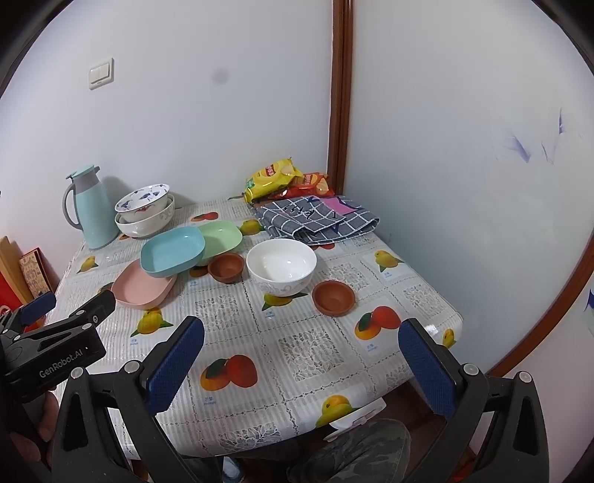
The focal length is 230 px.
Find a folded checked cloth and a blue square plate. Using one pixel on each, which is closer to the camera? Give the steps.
Folded checked cloth: at (316, 217), depth ≈ 57.2 cm
Blue square plate: at (173, 252), depth ≈ 43.2 cm
Depths: 43.2 < 57.2
Closer to the camera: blue square plate
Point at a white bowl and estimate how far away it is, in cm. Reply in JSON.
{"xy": [281, 265], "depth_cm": 44.1}
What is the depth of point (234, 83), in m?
0.548
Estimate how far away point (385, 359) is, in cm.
30.1
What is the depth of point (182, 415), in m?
0.215
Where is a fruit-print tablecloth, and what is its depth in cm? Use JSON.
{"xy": [260, 334], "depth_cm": 33.4}
